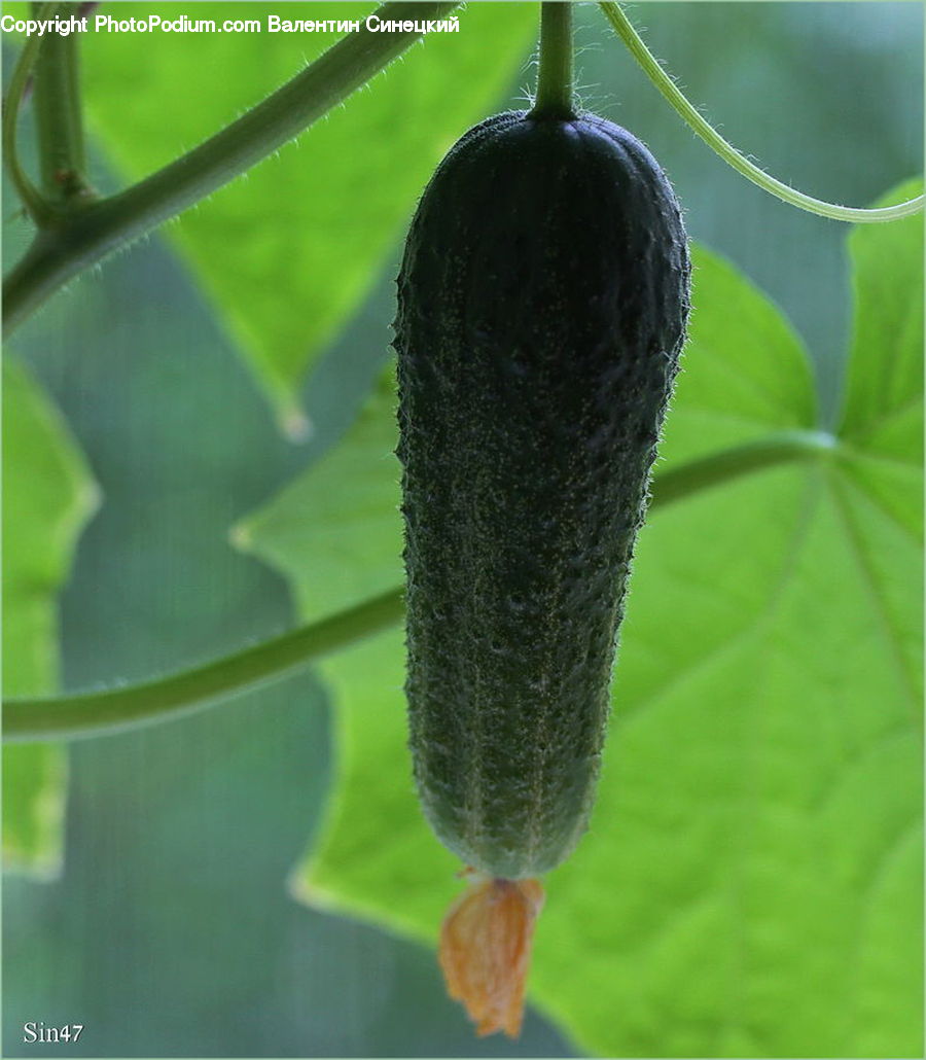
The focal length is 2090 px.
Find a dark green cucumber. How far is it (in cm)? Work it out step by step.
Pixel: (528, 462)
Endpoints: (496, 876), (555, 122)
Size in the image = √((555 - 496)² + (876 - 122)²) = 756 px
Actual size ≈ 8.7 cm
Depth = focal length · actual size / size in the image = 2090 · 8.7 / 756 = 24.1 cm
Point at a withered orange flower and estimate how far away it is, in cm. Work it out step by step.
Pixel: (491, 950)
Endpoints: (485, 1032), (497, 880)
Size in the image = √((497 - 485)² + (1032 - 880)²) = 152 px
Actual size ≈ 2.1 cm
Depth = focal length · actual size / size in the image = 2090 · 2.1 / 152 = 28.9 cm
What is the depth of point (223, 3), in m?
0.355
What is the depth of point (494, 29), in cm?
35.3
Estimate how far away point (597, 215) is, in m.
0.236
